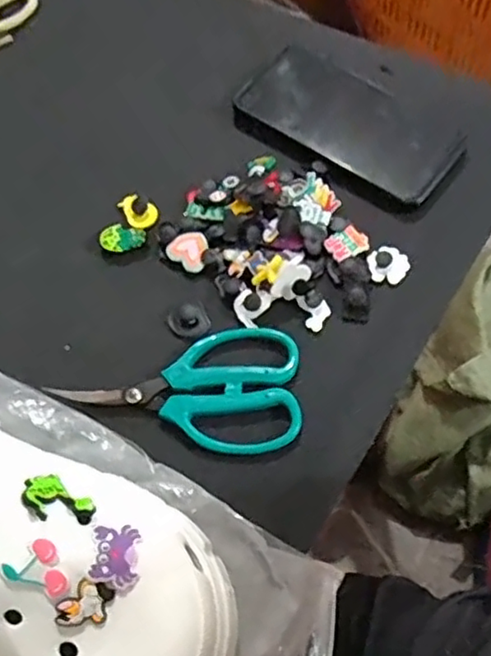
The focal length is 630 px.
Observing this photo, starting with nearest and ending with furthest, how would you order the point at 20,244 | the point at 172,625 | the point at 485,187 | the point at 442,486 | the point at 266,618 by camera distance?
1. the point at 172,625
2. the point at 266,618
3. the point at 485,187
4. the point at 20,244
5. the point at 442,486

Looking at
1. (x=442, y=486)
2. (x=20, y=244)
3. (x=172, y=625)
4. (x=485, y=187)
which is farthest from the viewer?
(x=442, y=486)

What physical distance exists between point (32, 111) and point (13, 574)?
1.371 ft

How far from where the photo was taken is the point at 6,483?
278 mm

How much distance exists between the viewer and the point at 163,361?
0.415 meters

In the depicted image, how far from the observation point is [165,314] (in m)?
0.436

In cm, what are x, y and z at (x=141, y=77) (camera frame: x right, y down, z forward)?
(-8.4, -19.9, 57.7)

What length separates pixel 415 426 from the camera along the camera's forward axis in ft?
3.318

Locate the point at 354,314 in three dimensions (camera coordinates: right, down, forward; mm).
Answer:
(71, -7, 416)

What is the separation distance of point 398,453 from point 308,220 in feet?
2.210

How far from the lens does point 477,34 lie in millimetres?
1340

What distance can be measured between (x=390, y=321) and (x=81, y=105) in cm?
32.8

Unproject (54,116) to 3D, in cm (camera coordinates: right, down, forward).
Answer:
(-15.4, -16.6, 57.2)

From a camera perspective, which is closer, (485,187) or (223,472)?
(223,472)

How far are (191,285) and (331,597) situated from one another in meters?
0.226

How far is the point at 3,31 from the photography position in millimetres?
579

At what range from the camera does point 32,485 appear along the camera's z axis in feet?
0.926

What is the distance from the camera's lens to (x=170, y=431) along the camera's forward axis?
0.385 meters

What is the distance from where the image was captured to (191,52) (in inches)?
22.49

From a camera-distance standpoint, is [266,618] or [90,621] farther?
[266,618]

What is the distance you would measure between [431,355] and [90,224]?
67.4 centimetres

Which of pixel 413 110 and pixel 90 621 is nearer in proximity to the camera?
pixel 90 621

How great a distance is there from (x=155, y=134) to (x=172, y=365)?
25.5 cm
